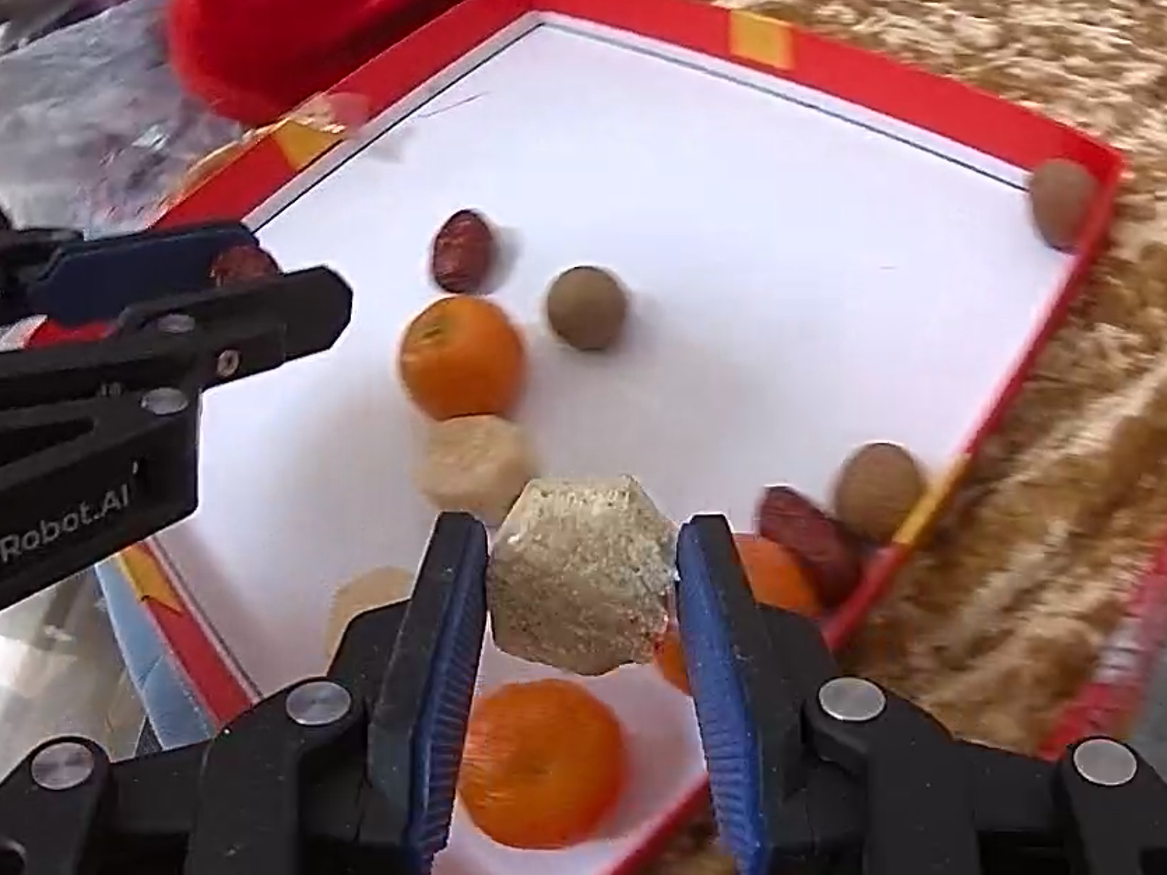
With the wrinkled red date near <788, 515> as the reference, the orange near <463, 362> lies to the left in the picture.
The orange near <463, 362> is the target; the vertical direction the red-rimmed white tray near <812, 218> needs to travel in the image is down.
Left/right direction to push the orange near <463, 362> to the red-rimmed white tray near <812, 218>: right.
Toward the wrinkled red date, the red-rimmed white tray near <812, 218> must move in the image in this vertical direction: down.
